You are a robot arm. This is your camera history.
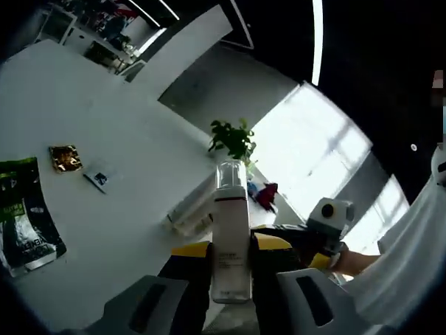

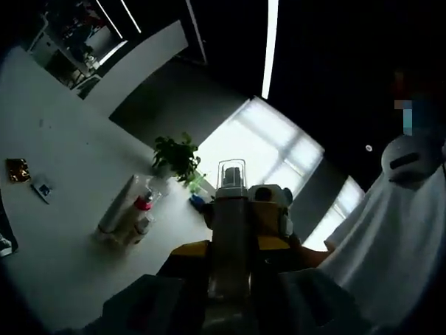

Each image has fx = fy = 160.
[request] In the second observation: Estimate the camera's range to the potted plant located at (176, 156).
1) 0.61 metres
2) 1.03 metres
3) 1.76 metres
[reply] 2
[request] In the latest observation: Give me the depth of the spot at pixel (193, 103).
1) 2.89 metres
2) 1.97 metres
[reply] 1
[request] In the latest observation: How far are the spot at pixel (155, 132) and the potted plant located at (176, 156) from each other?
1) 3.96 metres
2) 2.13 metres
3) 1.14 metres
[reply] 2
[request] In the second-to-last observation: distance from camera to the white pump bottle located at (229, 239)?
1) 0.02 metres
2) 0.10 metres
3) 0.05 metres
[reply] 2
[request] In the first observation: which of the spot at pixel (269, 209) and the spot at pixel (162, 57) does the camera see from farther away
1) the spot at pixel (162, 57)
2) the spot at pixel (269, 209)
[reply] 1
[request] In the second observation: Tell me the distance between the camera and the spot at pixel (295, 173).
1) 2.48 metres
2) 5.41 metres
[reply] 1
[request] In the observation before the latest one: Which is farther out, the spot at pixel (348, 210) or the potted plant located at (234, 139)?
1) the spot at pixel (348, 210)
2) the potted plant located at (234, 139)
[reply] 2
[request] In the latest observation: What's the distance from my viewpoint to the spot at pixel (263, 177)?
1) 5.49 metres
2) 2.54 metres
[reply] 2
